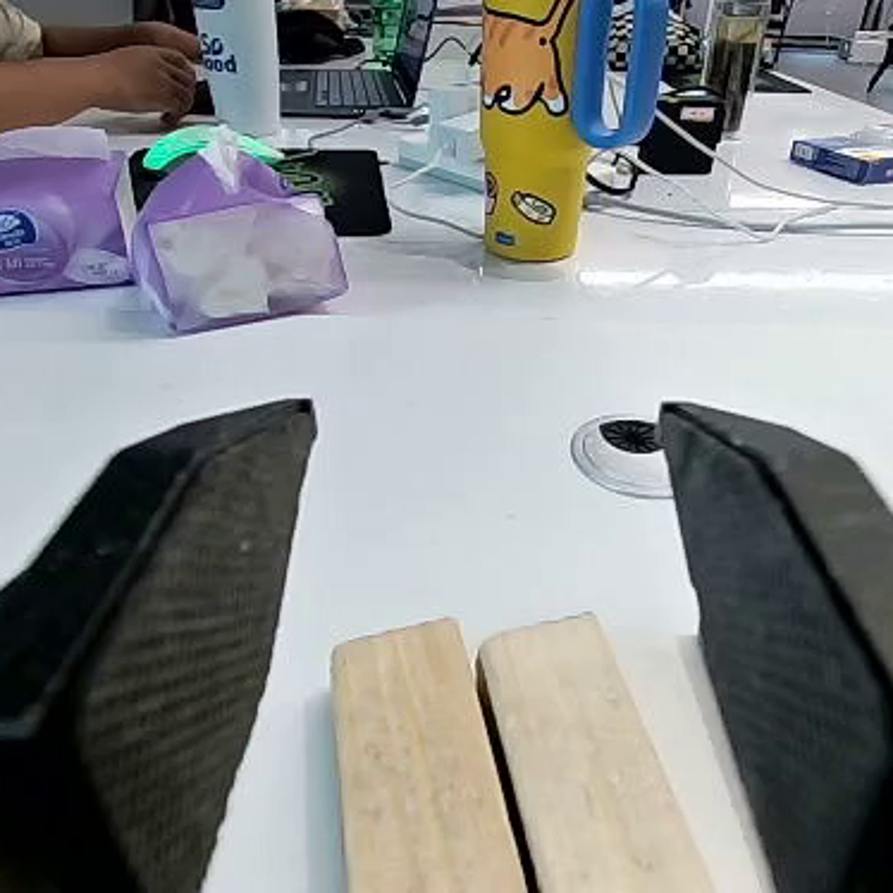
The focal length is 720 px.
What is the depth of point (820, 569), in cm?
6.0
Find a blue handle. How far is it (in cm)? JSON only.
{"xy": [650, 3], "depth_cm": 39.9}
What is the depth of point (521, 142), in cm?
47.1
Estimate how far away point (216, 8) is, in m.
0.75
